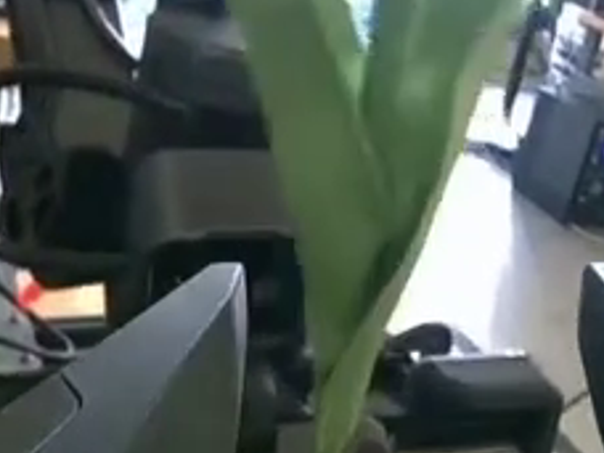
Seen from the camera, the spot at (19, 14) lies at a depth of 0.365 m.
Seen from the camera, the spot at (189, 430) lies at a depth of 0.081 m.
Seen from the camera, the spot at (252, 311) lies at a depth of 0.233 m.
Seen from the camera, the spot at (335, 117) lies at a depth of 0.115 m.
